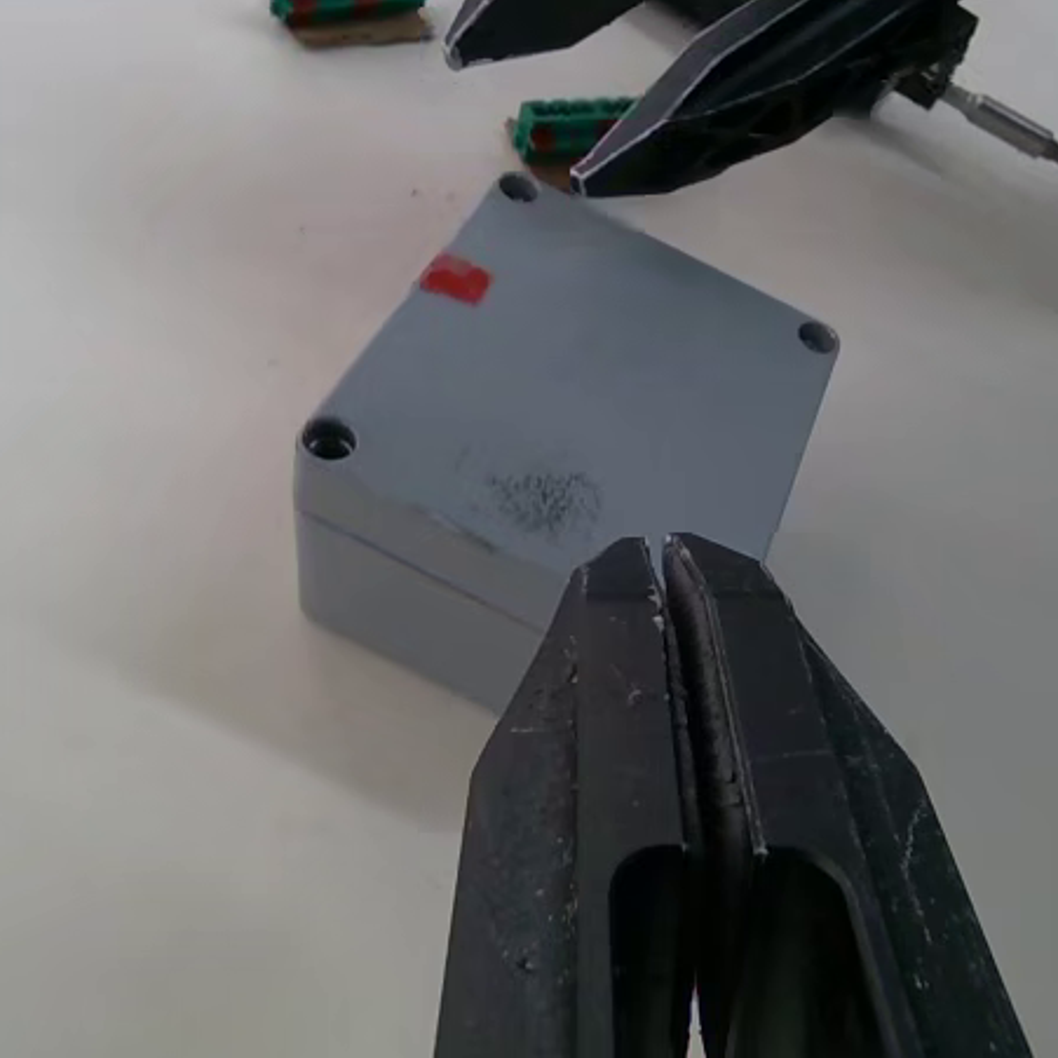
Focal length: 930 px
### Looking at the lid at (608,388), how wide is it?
About 71 mm across.

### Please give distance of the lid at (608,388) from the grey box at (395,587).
~49 mm

